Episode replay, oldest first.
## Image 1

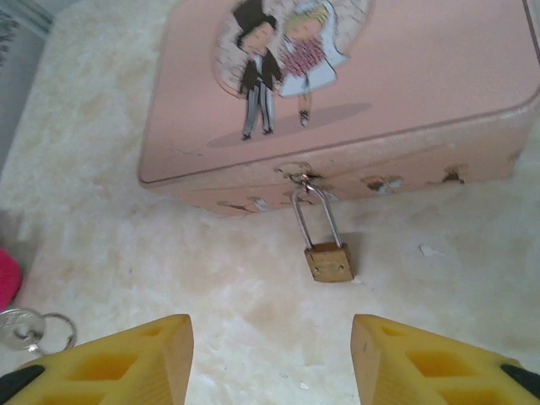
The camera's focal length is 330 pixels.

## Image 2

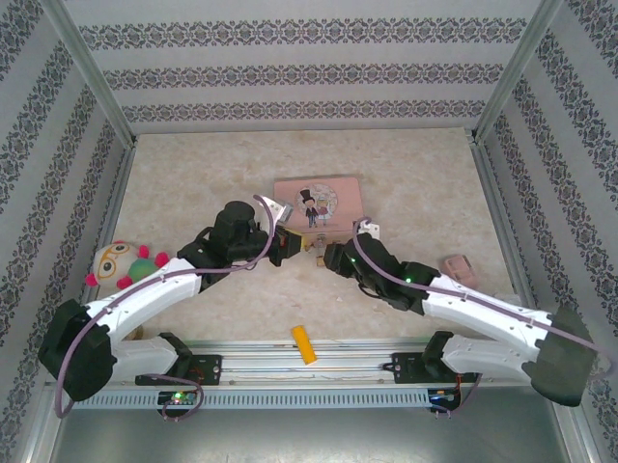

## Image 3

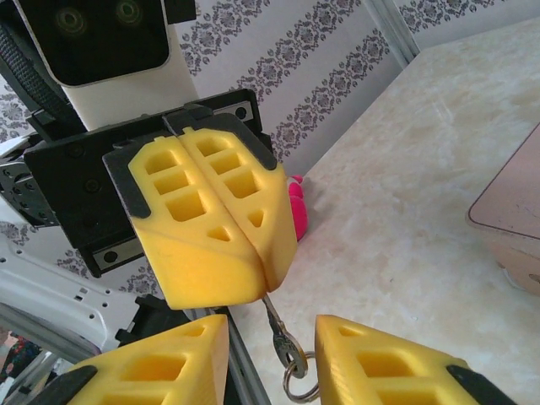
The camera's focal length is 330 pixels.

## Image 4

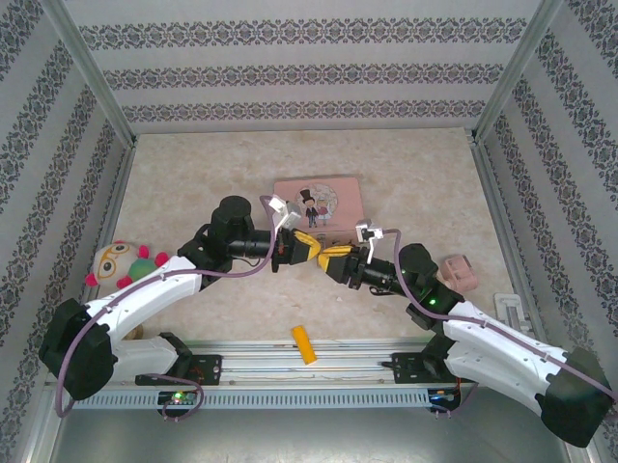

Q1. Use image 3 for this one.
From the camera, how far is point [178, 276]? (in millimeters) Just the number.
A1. 95

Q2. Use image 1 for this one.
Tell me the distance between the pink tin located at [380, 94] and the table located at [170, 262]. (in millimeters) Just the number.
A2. 243

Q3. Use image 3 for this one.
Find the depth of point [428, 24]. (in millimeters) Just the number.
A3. 726

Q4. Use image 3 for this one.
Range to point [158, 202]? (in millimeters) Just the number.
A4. 97

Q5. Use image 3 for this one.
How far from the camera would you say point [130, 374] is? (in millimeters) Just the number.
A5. 63

